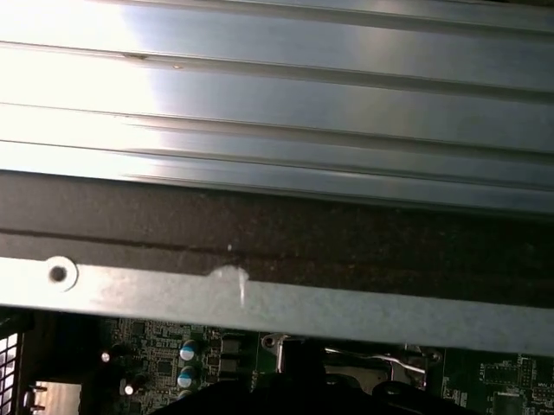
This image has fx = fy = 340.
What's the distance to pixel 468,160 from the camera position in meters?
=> 0.23 meters
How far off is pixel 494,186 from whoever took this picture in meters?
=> 0.23 meters
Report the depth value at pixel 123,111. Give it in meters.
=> 0.23 meters
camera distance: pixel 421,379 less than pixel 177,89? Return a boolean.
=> true
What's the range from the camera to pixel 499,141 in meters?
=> 0.23 meters
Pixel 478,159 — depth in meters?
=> 0.23 meters
